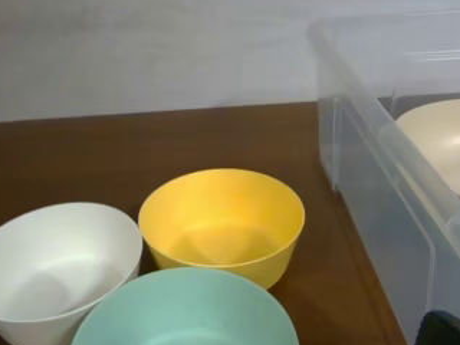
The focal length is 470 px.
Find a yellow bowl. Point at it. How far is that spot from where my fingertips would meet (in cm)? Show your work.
Where the fingertips would meet: pixel (194, 338), depth: about 9.5 cm
Yellow bowl: pixel (223, 216), depth: about 39.8 cm
Ahead = object depth - fingertip depth = 39.8 - 9.5 = 30.3 cm
Right of the fingertips: about 2.2 cm
Down from the fingertips: about 0.3 cm
Distance = sqrt(ahead^2 + right^2 + down^2) = sqrt(30.3^2 + 2.2^2 + 0.3^2) = 30.4 cm
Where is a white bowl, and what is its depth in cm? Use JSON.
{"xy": [58, 258], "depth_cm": 36.5}
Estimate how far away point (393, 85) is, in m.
0.460
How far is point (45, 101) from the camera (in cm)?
61.6
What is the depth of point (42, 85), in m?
0.606
